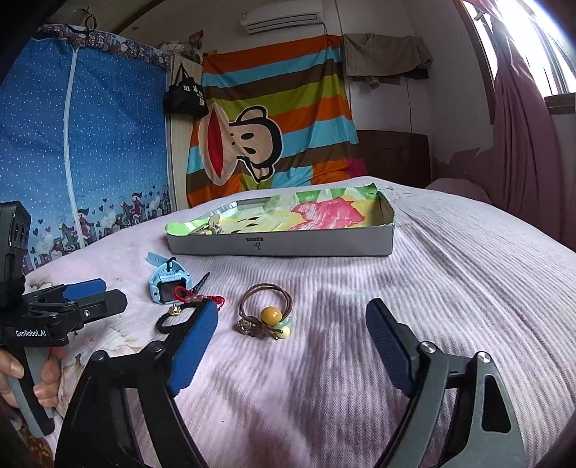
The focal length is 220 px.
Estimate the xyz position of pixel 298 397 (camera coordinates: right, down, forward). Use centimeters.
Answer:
(0.5, 9.5, 11.3)

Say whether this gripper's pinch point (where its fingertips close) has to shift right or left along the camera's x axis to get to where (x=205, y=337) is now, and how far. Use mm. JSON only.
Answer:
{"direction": "left", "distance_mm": 40}

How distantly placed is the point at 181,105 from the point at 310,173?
1026mm

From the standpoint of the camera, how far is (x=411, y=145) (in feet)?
4.845

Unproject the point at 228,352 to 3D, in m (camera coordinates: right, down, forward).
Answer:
(-0.047, 0.086, 0.153)

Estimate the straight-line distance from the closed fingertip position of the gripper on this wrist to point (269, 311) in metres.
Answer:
0.054

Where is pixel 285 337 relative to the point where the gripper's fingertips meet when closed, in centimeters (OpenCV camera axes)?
(-0.4, 3.7, 3.4)

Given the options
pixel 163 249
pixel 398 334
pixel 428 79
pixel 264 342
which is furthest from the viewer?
pixel 428 79

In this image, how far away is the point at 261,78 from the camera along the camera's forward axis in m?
1.480

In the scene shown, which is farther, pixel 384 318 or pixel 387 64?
pixel 387 64

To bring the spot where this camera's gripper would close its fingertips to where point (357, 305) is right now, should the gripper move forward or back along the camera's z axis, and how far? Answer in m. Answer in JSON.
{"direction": "forward", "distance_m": 0.035}

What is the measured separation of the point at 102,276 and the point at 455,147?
5.837 ft

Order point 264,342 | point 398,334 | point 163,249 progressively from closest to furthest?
point 398,334, point 264,342, point 163,249

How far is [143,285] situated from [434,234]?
386mm

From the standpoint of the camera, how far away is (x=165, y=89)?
1070 millimetres

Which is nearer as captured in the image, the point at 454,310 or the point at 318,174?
the point at 454,310

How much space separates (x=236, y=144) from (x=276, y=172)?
0.388 m

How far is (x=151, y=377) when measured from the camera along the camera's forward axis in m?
0.052

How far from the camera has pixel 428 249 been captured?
0.217 m

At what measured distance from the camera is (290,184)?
4.652 feet

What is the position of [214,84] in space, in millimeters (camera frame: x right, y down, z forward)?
(-638, -1358, 1453)

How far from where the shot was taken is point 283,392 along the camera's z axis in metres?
0.118

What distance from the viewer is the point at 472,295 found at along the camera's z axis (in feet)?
0.392

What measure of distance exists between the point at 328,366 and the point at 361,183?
547mm

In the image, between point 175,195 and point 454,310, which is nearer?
point 454,310

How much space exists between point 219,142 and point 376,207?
1471mm

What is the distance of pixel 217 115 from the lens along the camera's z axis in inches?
58.02
